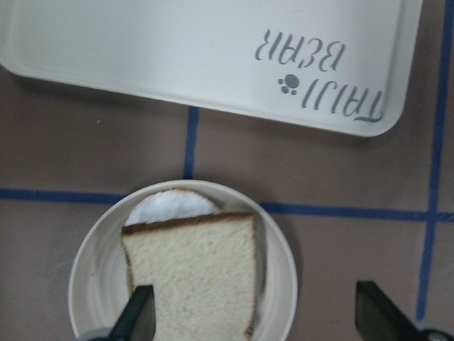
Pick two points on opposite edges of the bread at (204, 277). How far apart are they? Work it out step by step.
Physical size ≈ 10.6 cm
Endpoints: (130, 277), (256, 277)
Size in the image = 256 - 130 = 126 px
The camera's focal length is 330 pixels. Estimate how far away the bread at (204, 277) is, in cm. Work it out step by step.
Distance = focal length * physical size / size in the image = 330 * 10.6 / 126 = 27.8 cm
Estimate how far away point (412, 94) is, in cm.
32.4
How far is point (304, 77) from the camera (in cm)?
31.4
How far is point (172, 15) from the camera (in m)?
0.304
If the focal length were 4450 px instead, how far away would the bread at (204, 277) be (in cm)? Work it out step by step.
Distance = focal length * physical size / size in the image = 4450 * 10.6 / 126 = 374.4 cm
